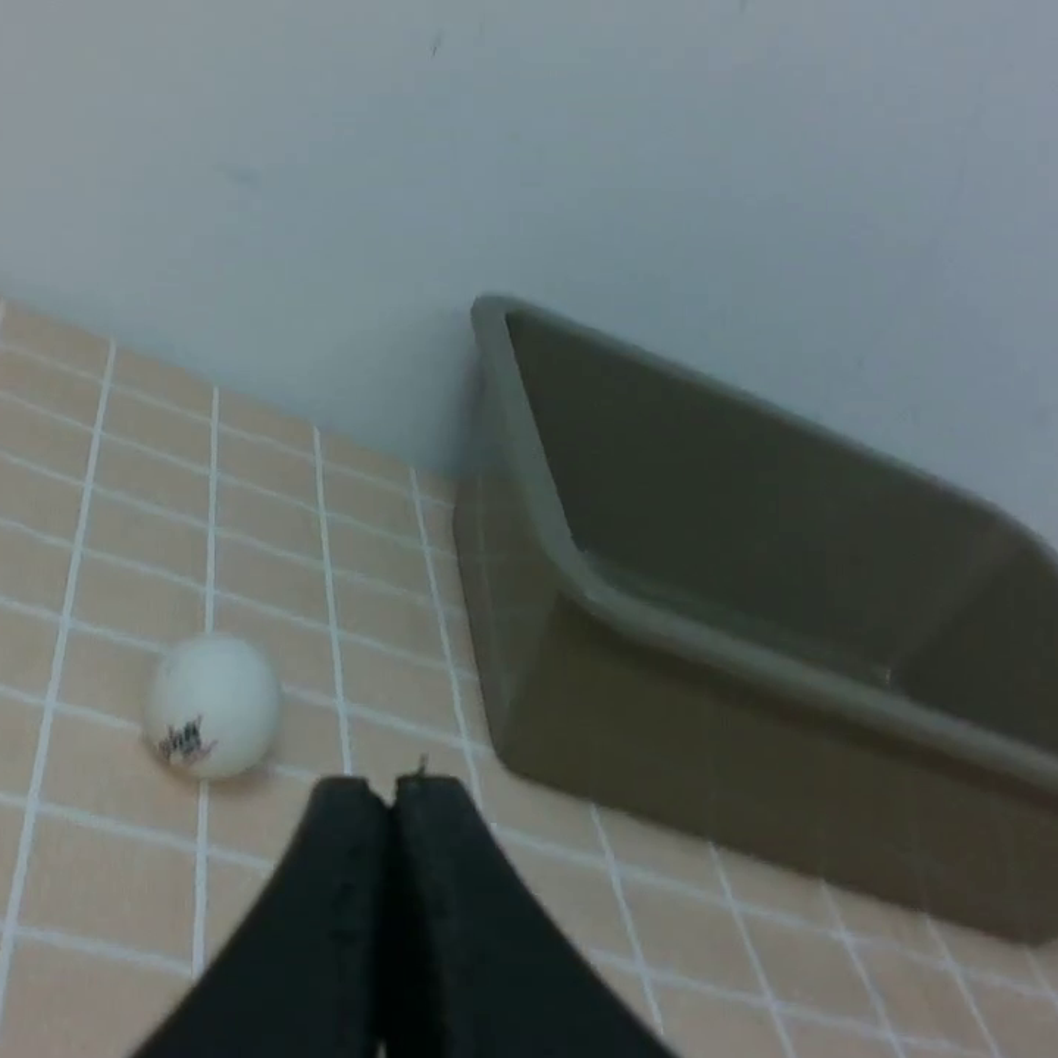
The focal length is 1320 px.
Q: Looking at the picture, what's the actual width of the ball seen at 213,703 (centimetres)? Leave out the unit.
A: 3.9
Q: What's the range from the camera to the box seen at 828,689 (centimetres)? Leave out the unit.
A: 40.1
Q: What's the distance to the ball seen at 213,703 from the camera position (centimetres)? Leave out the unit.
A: 36.8
